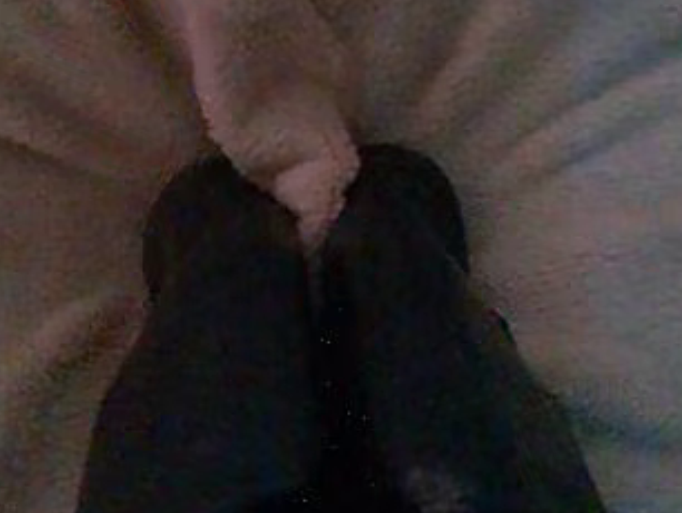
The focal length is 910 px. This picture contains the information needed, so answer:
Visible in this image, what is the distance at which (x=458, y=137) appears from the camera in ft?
0.313

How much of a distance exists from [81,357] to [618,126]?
58 mm

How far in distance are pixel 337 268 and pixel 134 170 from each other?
0.031 meters

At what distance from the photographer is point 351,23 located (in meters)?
0.087

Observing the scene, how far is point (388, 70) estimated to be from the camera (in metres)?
0.091

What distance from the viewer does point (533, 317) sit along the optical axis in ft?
0.313

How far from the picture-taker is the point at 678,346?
8.8 cm

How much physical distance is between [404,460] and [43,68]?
53mm

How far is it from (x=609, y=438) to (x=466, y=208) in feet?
0.085

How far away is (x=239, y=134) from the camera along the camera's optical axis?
0.284ft

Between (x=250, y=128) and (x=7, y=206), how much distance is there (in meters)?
0.028

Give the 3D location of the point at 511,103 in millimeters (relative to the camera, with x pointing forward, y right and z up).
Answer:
(93, 17, 15)

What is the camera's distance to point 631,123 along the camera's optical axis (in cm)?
8.9

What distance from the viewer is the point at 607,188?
91 millimetres

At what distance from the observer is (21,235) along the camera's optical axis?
93 millimetres

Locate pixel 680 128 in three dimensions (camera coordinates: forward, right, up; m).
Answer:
(0.087, 0.031, 0.012)

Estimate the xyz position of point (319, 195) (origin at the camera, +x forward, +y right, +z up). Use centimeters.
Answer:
(8.6, -0.2, 0.6)

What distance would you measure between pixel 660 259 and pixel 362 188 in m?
0.029
